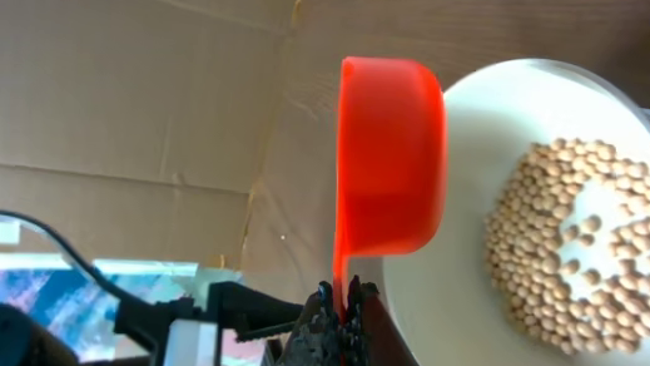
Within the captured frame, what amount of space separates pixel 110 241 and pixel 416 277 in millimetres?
883

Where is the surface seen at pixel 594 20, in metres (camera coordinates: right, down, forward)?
(0.175, -0.105, 0.256)

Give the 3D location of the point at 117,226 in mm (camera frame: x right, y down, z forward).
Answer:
(-473, 98, 932)

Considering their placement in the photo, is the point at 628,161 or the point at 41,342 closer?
the point at 628,161

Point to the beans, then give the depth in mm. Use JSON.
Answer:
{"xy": [586, 252], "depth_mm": 206}

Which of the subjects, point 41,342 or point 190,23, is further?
point 190,23

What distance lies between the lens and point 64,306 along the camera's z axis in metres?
0.966

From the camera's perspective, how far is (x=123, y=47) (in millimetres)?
801

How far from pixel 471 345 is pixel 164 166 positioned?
825 millimetres

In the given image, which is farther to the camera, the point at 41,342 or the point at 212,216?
the point at 212,216

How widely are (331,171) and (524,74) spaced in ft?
1.423

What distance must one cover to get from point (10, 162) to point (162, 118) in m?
0.302

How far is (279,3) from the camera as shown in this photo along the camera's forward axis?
0.859 meters

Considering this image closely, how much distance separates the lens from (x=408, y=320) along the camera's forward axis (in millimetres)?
239

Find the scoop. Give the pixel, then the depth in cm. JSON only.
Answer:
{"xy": [392, 157], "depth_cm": 9.3}

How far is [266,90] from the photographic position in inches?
36.16

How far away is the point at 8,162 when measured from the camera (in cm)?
81.6

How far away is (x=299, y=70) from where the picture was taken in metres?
0.807

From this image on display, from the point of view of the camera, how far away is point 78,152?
84.8 centimetres
